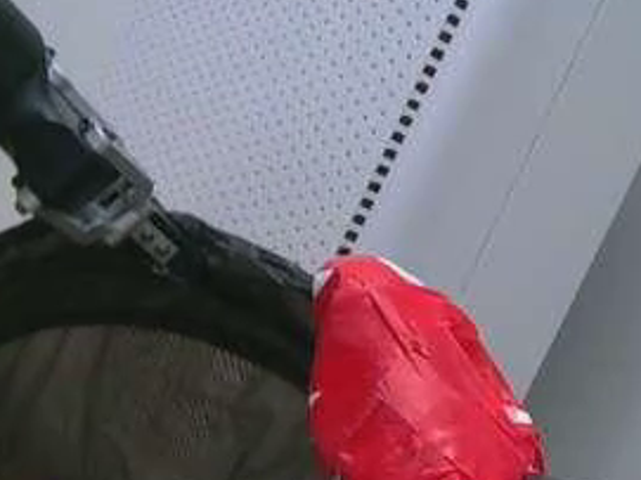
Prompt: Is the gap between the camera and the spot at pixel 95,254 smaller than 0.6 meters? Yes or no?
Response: Yes.

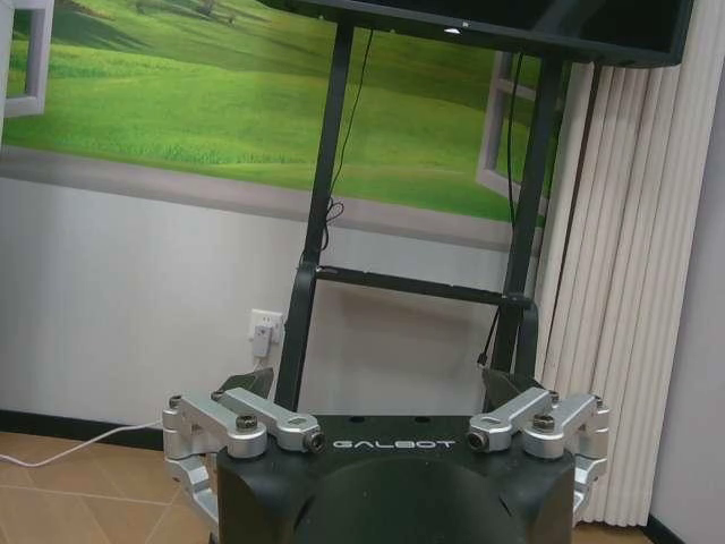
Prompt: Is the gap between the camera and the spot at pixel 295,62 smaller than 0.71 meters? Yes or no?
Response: No.

